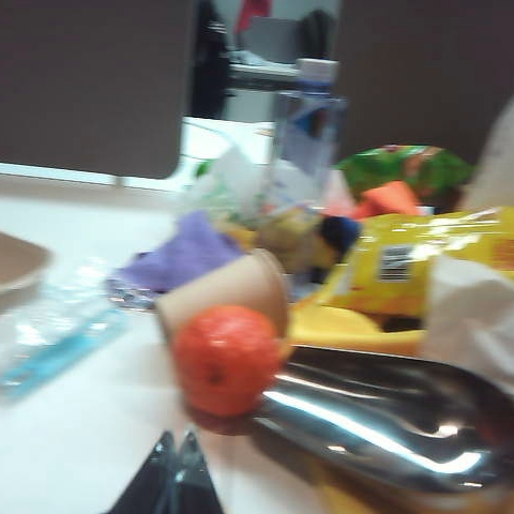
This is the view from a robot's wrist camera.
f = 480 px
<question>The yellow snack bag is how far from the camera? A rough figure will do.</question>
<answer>about 0.39 m</answer>
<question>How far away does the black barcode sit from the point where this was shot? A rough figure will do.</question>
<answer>about 0.41 m</answer>
